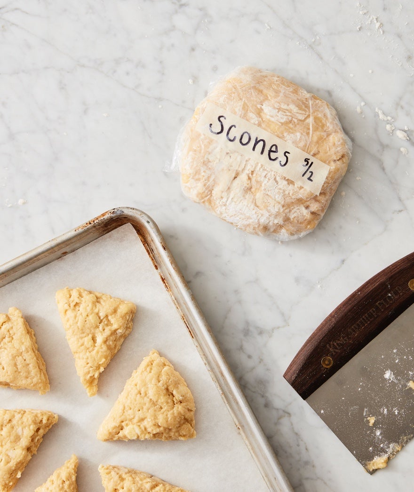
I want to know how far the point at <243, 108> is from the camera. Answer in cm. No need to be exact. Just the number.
48
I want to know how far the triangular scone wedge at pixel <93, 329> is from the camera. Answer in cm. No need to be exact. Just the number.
49
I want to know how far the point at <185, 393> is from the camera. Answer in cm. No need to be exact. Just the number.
49
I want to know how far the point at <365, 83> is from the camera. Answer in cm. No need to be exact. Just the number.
52
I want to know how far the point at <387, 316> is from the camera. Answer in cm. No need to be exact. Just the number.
50
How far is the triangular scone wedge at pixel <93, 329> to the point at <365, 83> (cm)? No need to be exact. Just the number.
32
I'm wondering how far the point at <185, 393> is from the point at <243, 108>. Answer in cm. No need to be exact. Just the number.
24
